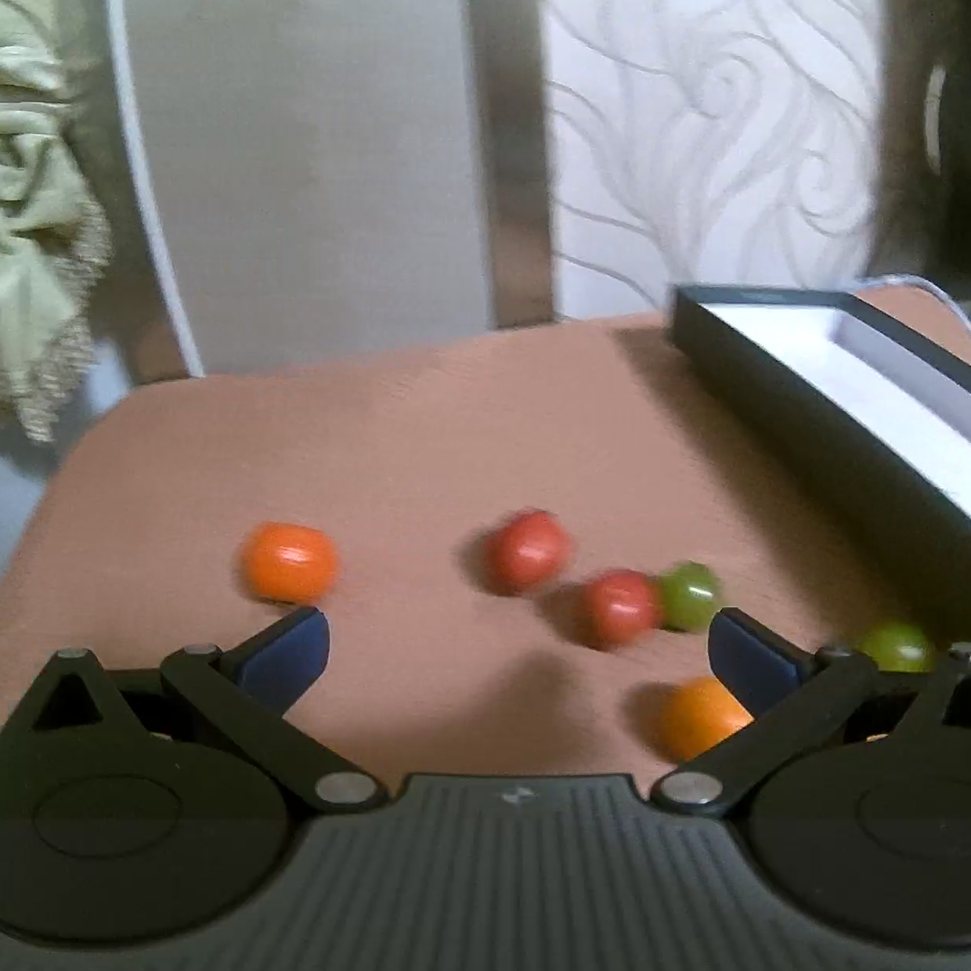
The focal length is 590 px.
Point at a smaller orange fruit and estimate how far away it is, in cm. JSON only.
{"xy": [701, 715], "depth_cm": 17.2}
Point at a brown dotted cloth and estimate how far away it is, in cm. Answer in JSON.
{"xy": [380, 447], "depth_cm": 34.0}
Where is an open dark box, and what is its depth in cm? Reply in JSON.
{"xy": [905, 425], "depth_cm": 32.6}
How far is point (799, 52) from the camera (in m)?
0.433
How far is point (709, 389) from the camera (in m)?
0.368
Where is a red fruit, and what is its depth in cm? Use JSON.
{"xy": [528, 547], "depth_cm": 23.2}
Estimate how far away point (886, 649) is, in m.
0.179
